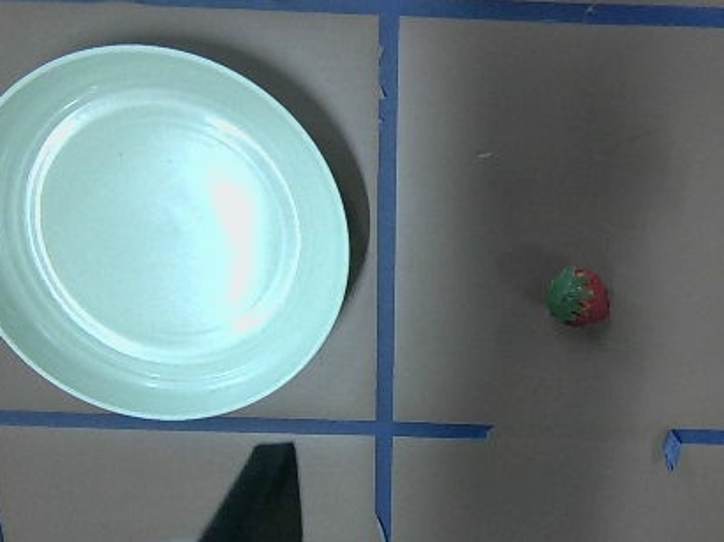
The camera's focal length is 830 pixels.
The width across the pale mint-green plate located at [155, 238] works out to 197 mm.
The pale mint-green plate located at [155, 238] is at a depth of 436 mm.
